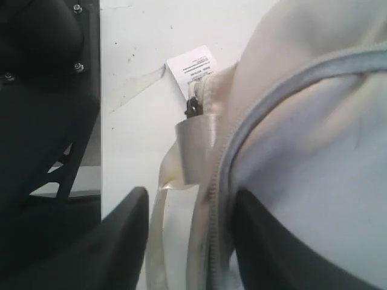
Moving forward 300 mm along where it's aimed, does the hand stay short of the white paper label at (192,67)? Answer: No
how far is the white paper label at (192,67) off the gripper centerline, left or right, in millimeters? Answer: 3 mm to the right
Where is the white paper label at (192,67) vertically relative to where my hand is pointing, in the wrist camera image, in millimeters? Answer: 26 mm up
